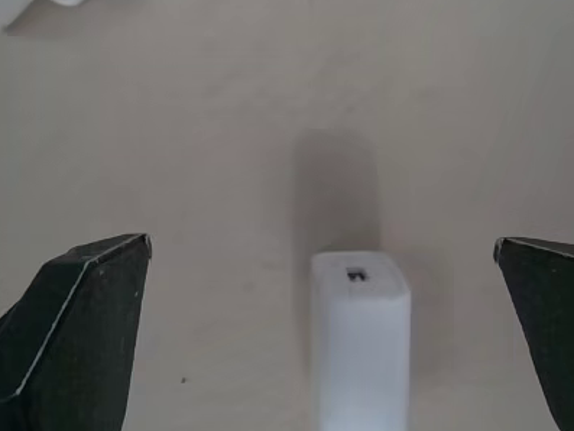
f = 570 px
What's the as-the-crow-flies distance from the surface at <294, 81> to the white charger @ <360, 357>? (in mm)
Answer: ~73 millimeters
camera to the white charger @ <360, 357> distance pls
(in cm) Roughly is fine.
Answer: Around 14 centimeters.
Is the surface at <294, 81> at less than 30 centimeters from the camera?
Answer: Yes
